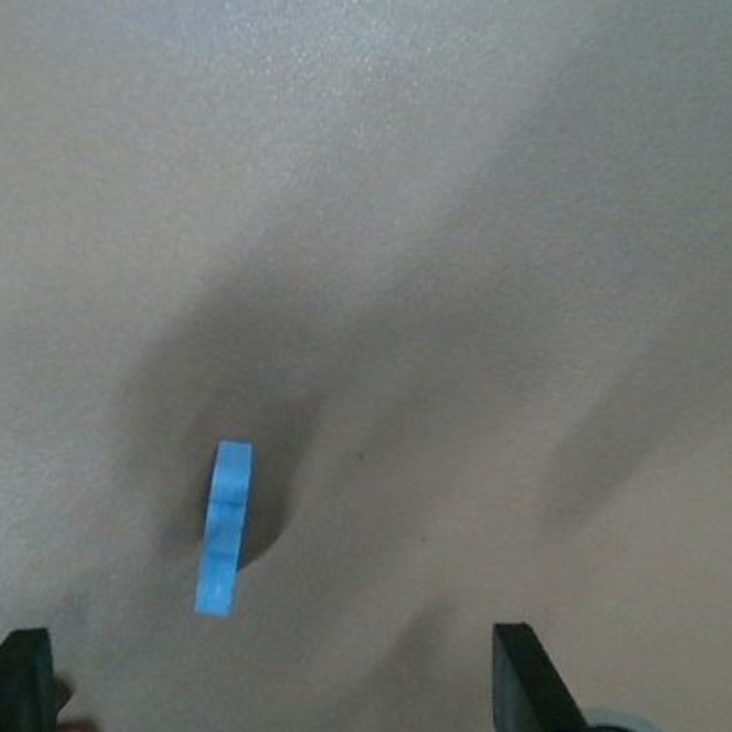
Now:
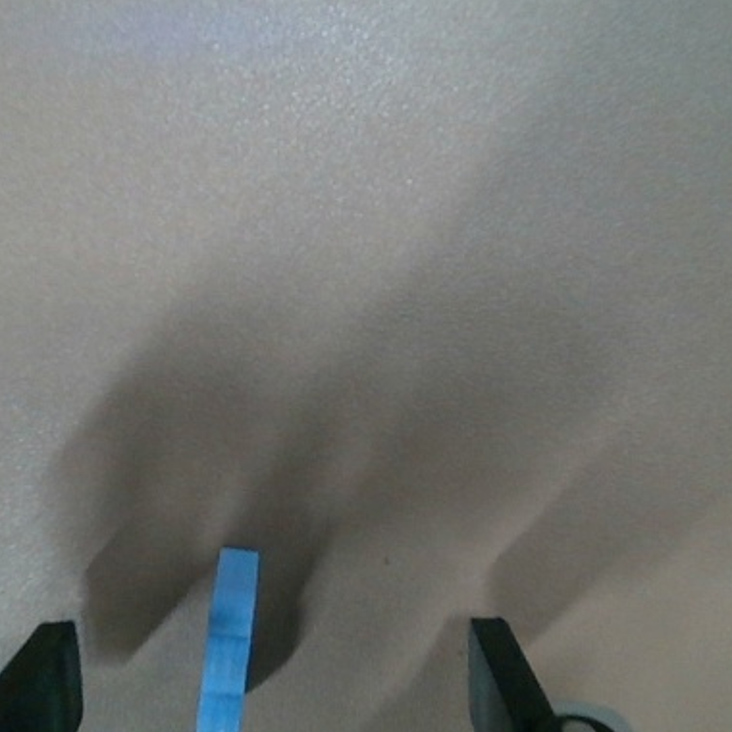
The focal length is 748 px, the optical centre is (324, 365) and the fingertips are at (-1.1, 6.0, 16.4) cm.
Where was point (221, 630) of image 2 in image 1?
[219, 499]
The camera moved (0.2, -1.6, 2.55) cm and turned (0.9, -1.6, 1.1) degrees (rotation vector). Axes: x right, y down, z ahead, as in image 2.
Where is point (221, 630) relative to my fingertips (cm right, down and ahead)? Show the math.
In image 1: (219, 499)
Lens distortion: small
Corrected for the turn = (219, 499) rotated by (-0.9, 1.6, -1.1) degrees = (243, 512)
Parallax in y = 512 - 630 = -118 px
Pixels from centre = 512 - 365 = 147 px
Depth = (focal length * move down - pixels from centre * move ahead) / parallax = (748 * (-1.6) - 147 * 2.55) / (-118) = (-1196.8 - 374.85) / (-118) = -1571.65 / (-118) = 13.3 cm
Right of the camera = (x - centre x) * depth / focal length = (221 - 324) * 13.3 / 748 = -1.8 cm
Down from the camera = (y - centre y) * depth / focal length = (630 - 365) * 13.3 / 748 = 4.7 cm
Offset = (right, down, depth) - fingertips = (-1.8, 4.7, 13.3) - (-1.1, 6.0, 16.4) = (-0.7, -1.3, -3.1) cm
Would closing now pinch that exact spot? maybe
